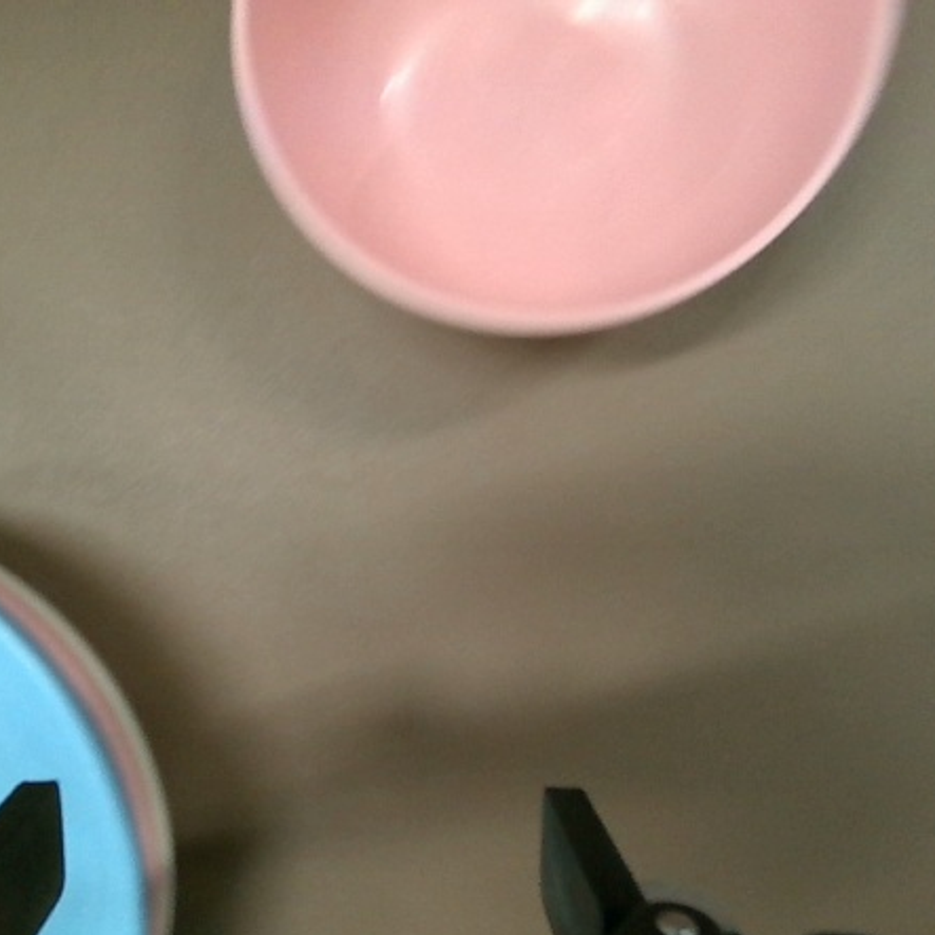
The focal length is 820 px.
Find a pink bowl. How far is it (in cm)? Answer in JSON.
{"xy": [520, 167], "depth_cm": 21.7}
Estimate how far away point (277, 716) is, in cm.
23.8
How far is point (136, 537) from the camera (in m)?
0.241
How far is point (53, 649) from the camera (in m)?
0.200
